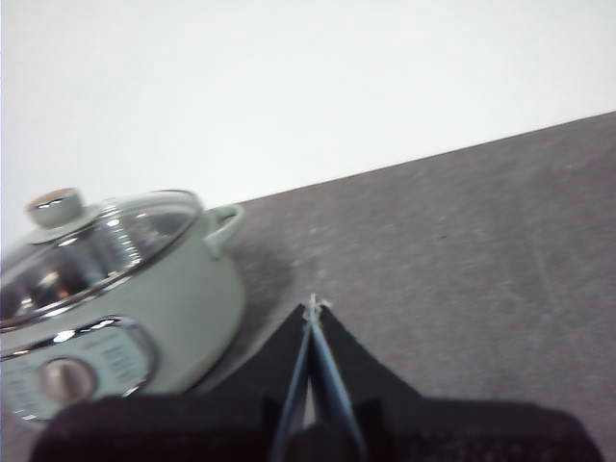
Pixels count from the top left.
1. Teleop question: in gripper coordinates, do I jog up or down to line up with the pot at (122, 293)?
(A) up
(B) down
B
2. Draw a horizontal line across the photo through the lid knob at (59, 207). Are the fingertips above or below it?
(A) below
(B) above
A
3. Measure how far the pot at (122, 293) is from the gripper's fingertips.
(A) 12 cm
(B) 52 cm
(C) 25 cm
C
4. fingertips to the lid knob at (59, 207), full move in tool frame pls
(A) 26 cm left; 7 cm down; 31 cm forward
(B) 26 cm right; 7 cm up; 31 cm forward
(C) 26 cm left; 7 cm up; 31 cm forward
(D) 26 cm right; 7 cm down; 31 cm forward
A
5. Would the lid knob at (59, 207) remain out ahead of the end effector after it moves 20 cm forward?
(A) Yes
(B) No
A
